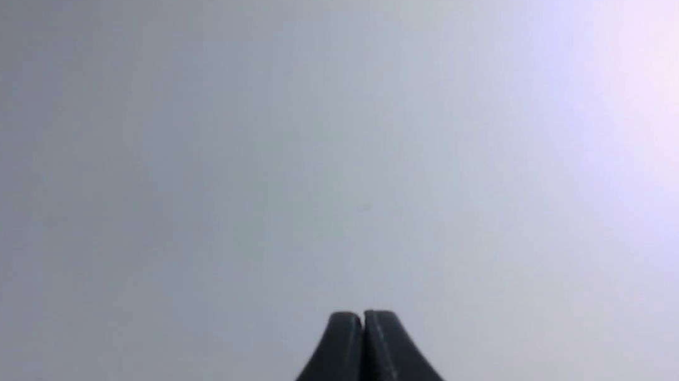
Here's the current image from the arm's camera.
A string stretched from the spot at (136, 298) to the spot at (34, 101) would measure 0.131 metres.
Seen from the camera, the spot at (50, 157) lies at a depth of 0.340 metres.
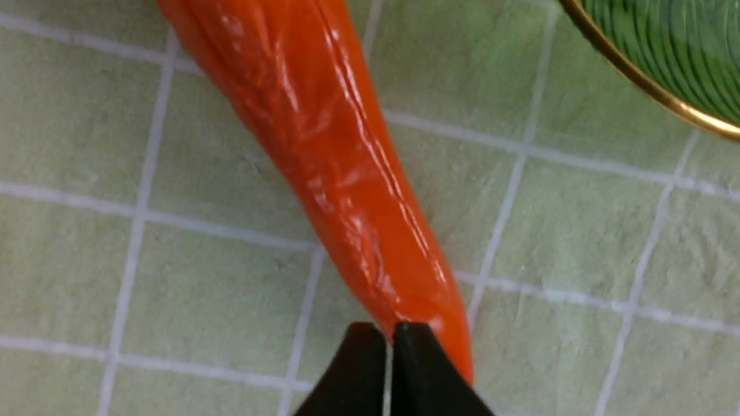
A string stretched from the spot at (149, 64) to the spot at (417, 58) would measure 0.069 metres.
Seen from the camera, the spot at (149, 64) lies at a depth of 0.169 metres.
